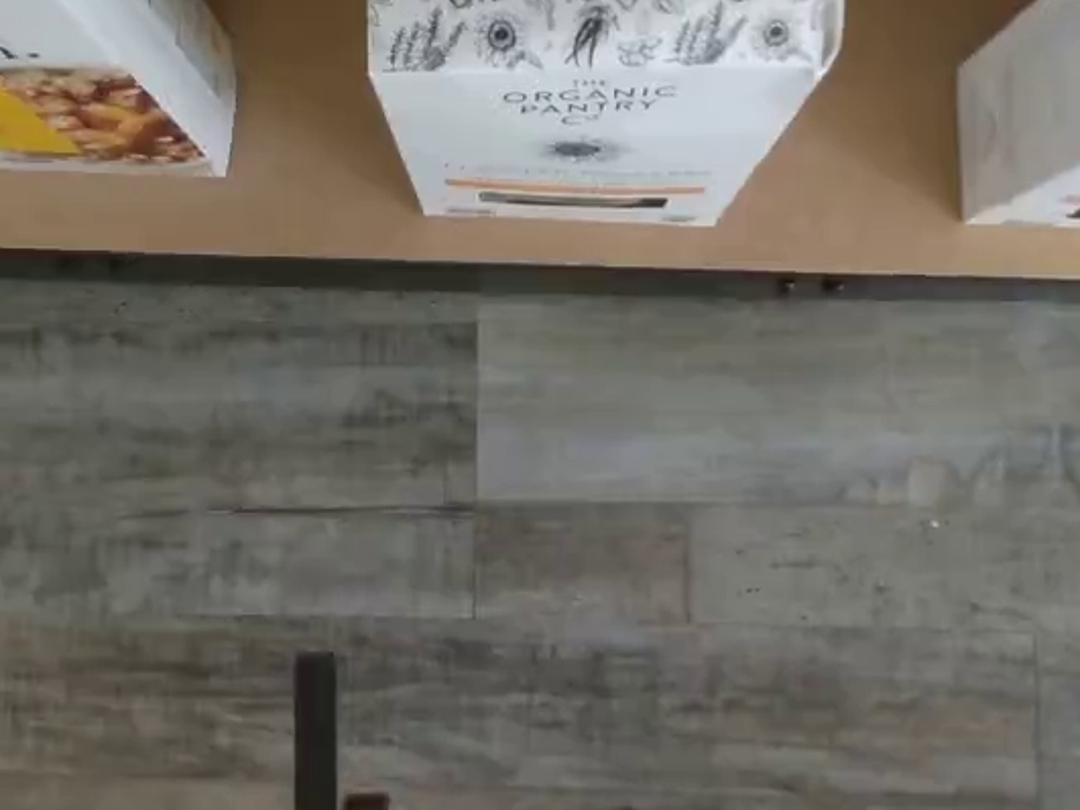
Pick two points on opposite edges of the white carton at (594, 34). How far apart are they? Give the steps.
Physical size ≈ 12.2 cm
Endpoints: (370, 31), (838, 38)
Size in the image = √((838 - 370)² + (38 - 31)²) = 468 px
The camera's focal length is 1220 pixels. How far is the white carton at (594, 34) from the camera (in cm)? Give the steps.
Distance from the camera = focal length × physical size / size in the image = 1220 × 12.2 / 468 = 31.8 cm
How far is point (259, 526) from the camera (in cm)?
56.3
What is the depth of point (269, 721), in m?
0.553
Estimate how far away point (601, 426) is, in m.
0.564
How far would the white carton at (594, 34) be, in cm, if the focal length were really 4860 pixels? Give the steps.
Distance from the camera = focal length × physical size / size in the image = 4860 × 12.2 / 468 = 126.7 cm
